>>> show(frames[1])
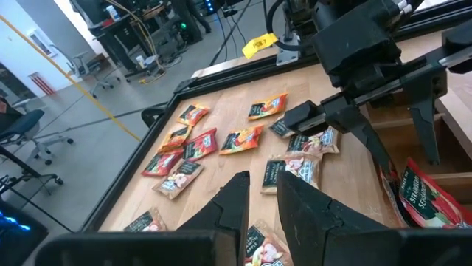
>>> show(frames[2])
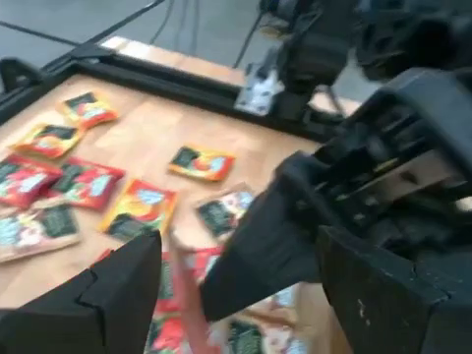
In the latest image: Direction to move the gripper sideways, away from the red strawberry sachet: right.
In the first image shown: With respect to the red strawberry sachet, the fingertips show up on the left side of the frame.
